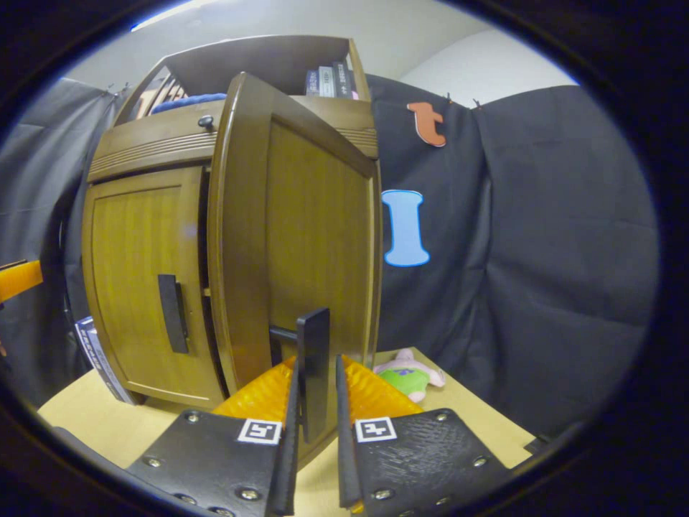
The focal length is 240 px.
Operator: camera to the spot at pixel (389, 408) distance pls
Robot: The distance between the lens and the spot at pixel (389, 408) is 3.1 inches.
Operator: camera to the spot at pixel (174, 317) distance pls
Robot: The distance between the lens and the spot at pixel (174, 317) is 10.1 inches.
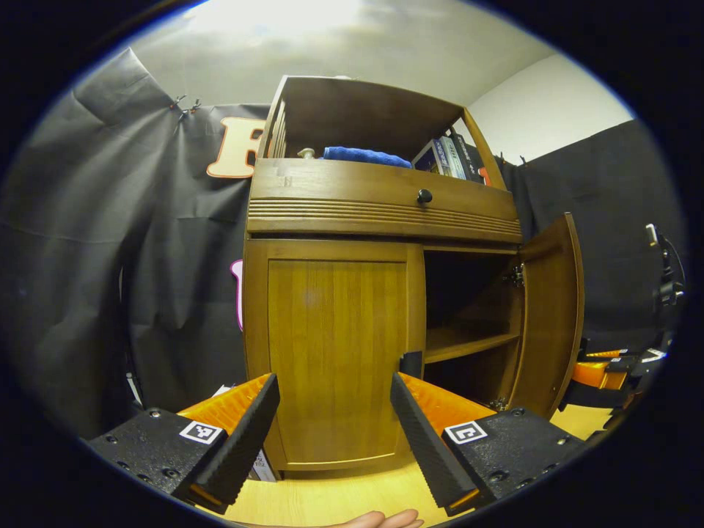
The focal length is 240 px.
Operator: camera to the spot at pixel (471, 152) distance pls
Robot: The distance between the lens and the spot at pixel (471, 152) is 24.0 inches.
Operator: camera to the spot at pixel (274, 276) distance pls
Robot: The distance between the lens and the spot at pixel (274, 276) is 12.2 inches.
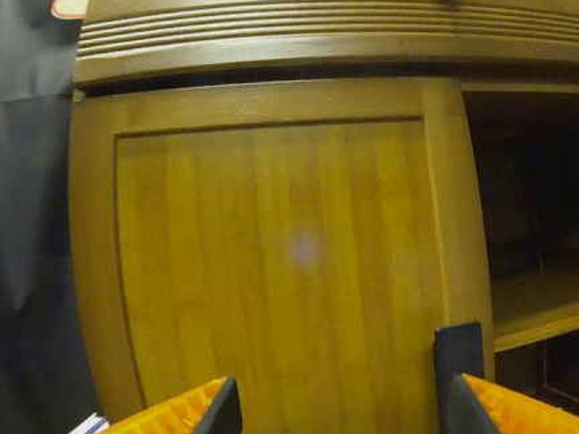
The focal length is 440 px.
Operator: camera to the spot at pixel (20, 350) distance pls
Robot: The distance between the lens and the spot at pixel (20, 350) is 22.4 inches.
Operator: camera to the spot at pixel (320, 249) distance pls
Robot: The distance between the lens and the spot at pixel (320, 249) is 10.4 inches.
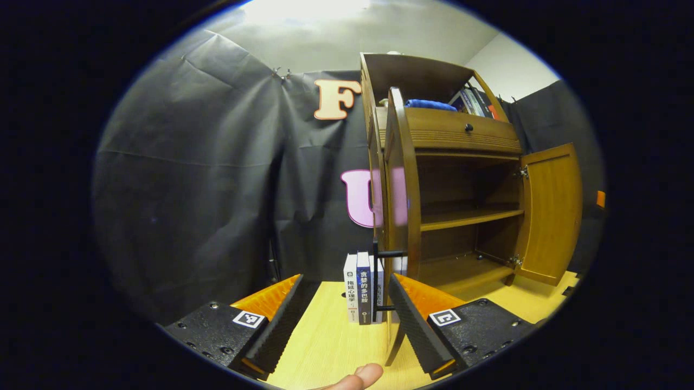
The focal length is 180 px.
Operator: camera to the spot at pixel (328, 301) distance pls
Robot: The distance between the lens and the spot at pixel (328, 301) is 21.7 inches.
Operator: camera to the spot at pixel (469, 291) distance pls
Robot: The distance between the lens and the spot at pixel (469, 291) is 14.5 inches.
